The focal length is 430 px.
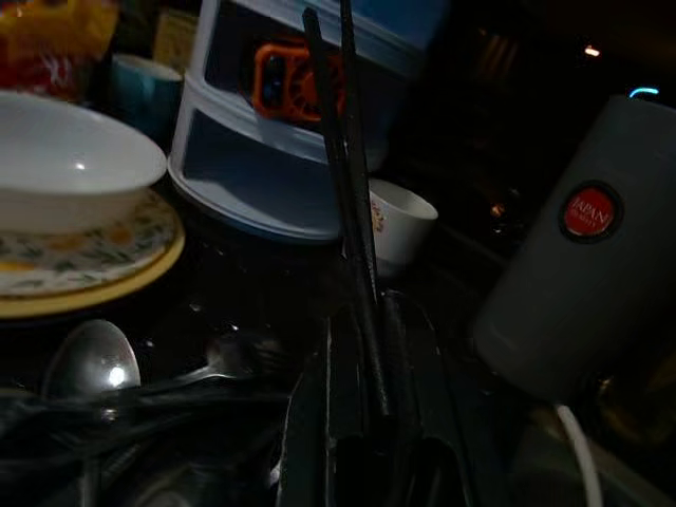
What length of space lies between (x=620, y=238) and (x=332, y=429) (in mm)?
326

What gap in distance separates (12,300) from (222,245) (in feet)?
0.64

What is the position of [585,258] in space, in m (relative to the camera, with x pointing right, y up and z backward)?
(0.192, -0.011, -0.330)

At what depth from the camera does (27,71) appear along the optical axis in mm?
385

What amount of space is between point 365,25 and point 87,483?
358mm

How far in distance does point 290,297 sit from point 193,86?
0.21 meters

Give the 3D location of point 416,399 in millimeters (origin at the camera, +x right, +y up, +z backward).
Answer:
(13, -26, -71)

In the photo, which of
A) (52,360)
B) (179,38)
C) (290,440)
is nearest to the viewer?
(290,440)

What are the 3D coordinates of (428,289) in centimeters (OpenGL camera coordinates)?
(10.1, -5.1, -48.3)

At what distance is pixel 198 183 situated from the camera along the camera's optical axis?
433 millimetres

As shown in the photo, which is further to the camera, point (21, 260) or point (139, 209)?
point (139, 209)

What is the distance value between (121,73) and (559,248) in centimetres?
49.3

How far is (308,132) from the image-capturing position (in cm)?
37.1

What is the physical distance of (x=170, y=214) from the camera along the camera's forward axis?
342mm

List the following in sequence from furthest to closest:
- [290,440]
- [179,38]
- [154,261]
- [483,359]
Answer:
[179,38]
[483,359]
[154,261]
[290,440]

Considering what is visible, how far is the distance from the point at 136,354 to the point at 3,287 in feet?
0.24

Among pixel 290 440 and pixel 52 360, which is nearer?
pixel 290 440

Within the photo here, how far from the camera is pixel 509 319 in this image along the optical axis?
0.38 m

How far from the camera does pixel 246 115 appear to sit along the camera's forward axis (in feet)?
1.22

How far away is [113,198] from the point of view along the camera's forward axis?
265 mm

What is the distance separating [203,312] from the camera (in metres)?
0.30

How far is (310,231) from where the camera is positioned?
0.45 m

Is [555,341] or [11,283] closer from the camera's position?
[11,283]
